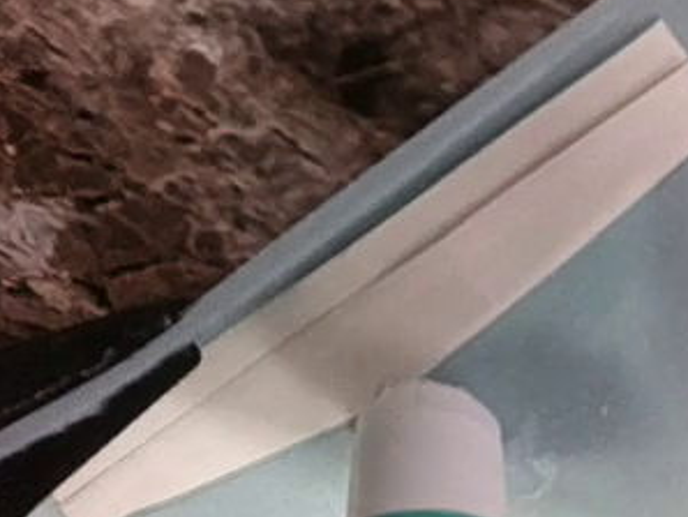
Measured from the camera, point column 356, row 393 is 11.6 cm away.
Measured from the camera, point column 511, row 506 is 11.9 cm away.
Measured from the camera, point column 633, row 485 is 11.4 cm away.
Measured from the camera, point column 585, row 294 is 10.4 cm away.
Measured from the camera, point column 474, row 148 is 10.0 cm away.
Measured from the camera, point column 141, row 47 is 10.4 cm away.
